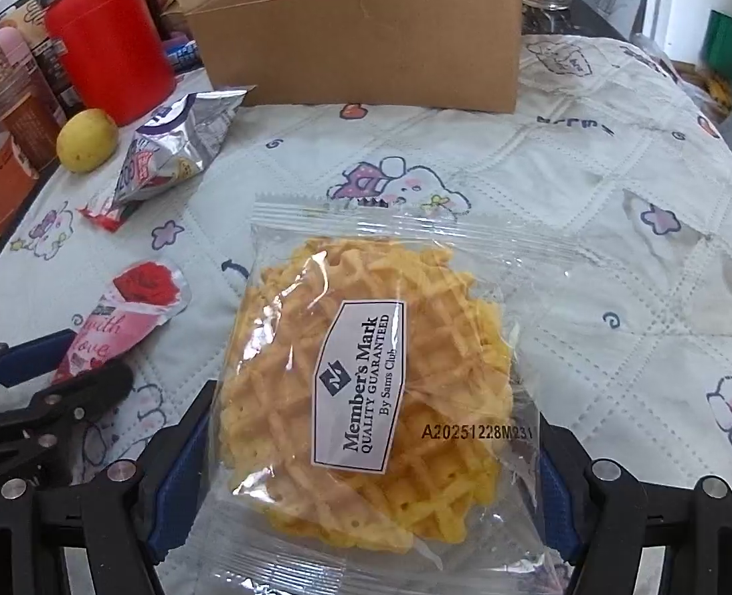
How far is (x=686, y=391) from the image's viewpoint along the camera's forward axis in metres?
0.119

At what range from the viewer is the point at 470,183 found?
7.80 inches

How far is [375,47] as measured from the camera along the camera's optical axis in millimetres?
215

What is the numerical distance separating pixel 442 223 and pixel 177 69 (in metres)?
0.397

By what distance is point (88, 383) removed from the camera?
0.143m

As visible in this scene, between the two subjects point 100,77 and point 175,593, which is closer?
point 175,593

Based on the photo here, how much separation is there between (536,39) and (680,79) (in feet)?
5.379

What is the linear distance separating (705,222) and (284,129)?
263 millimetres

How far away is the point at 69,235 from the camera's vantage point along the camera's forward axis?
0.241m

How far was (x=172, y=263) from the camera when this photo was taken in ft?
0.659

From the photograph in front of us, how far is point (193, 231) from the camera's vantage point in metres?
0.213

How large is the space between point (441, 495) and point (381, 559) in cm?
3.1

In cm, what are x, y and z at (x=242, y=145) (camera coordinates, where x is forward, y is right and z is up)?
(25.5, -8.3, 10.1)

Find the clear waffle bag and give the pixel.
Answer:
(373, 385)

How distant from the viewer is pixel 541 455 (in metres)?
0.083

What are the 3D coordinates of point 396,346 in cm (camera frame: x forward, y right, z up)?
(9.1, 0.7, -1.1)

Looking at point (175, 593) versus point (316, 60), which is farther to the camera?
point (316, 60)

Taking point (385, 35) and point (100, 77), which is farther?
point (100, 77)
